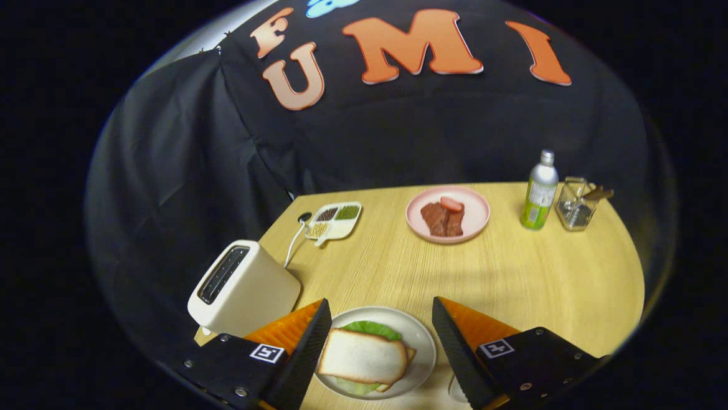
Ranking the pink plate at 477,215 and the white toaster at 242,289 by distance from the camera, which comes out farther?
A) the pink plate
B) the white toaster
A
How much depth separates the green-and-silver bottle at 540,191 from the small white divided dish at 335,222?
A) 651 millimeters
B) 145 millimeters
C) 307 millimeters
C
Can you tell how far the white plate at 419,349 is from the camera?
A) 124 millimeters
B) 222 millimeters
B
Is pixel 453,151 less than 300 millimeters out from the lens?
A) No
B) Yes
A
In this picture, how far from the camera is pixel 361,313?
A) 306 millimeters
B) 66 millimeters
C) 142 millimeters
A
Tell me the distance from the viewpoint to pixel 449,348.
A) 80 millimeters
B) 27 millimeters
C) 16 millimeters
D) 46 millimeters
A
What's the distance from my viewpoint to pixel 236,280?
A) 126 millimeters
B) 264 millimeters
B
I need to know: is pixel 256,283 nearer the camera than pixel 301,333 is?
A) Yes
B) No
B
